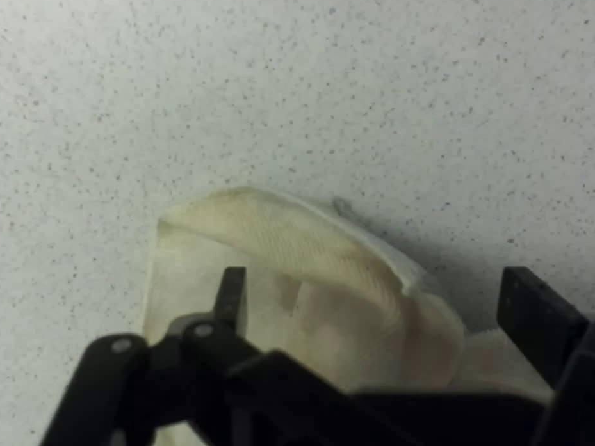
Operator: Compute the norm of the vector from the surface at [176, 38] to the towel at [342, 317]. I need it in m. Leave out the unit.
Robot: 0.148
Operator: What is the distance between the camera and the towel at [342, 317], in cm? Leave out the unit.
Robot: 21.2
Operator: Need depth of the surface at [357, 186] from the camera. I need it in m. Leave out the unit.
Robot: 0.223
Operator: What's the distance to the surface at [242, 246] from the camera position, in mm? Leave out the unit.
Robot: 214
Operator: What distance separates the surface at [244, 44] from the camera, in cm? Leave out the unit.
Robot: 21.2
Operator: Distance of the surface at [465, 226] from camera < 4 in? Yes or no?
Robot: no
